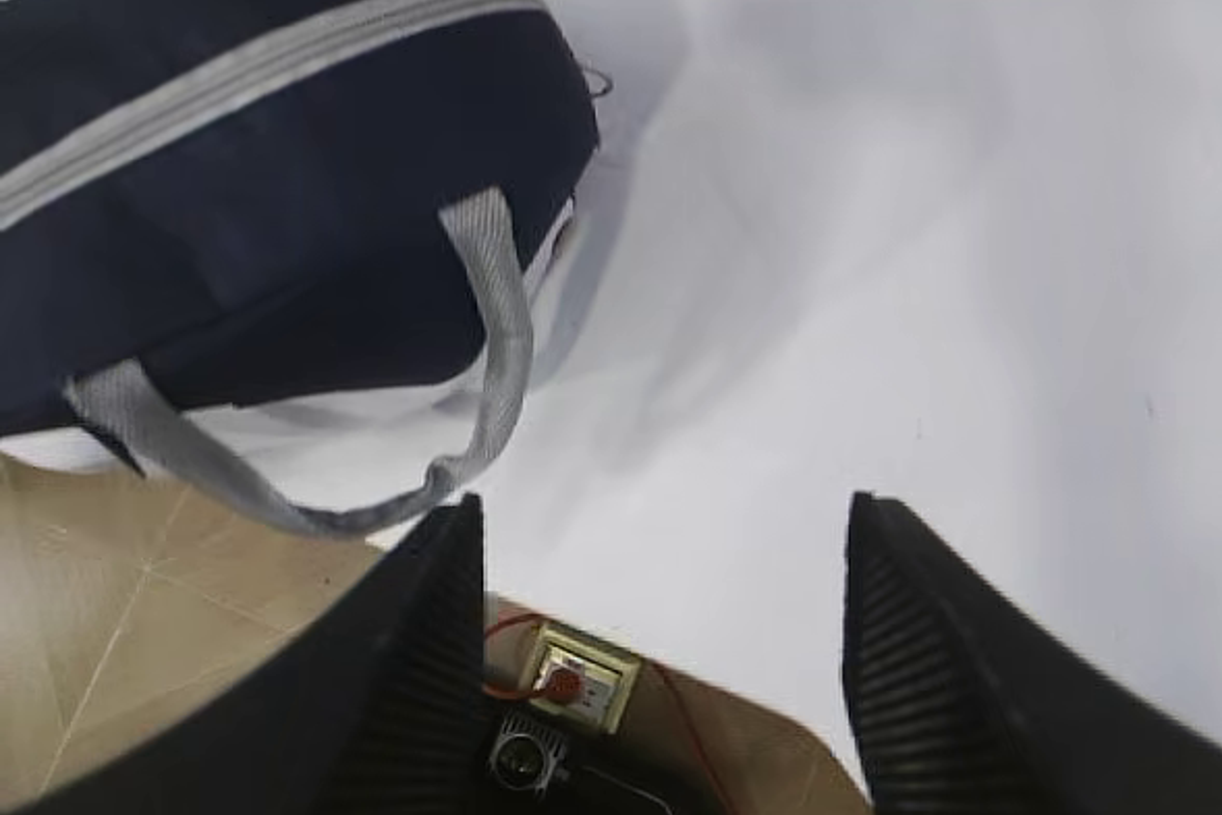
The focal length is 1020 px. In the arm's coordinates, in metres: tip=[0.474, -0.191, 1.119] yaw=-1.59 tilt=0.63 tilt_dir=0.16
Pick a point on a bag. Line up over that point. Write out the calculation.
Bag: pixel (297, 142)
Going straight down, the gripper lands at: (745, 558)
Error right in the picture ≈ -0.111 m
Error up in the picture ≈ 0.112 m
Picture right, in the arm's axes = (cos(yaw), sin(yaw)) = (cos(-1.59), sin(-1.59)) = (-0.019, -1.000)
Picture up, in the arm's axes = (-sin(yaw), cos(yaw)) = (1.000, -0.019)
Move = error right × picture right + error up × picture up = -0.111 × (-0.019, -1.000) + 0.112 × (1.000, -0.019) = (0.114, 0.109) m
Goal = tip + move = (0.474, -0.191) + (0.114, 0.109) = (0.588, -0.082) m
Distance to move = √(0.114² + 0.109²) = 0.158 m
Already lined up (within 0.02 m)? 0.158 ≥ 0.02, so no
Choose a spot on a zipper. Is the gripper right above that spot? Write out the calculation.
Zipper: pixel (293, 54)
Going straight down, the gripper lands at: (745, 558)
Error right in the picture ≈ -0.112 m
Error up in the picture ≈ 0.134 m
Picture right, in the arm's axes = (cos(yaw), sin(yaw)) = (cos(-1.59), sin(-1.59)) = (-0.019, -1.000)
Picture up, in the arm's axes = (-sin(yaw), cos(yaw)) = (1.000, -0.019)
Move = error right × picture right + error up × picture up = -0.112 × (-0.019, -1.000) + 0.134 × (1.000, -0.019) = (0.136, 0.109) m
Goal = tip + move = (0.474, -0.191) + (0.136, 0.109) = (0.610, -0.082) m
Distance to move = √(0.136² + 0.109²) = 0.174 m
Lined up (within 0.02 m)? 0.174 ≥ 0.02, so no
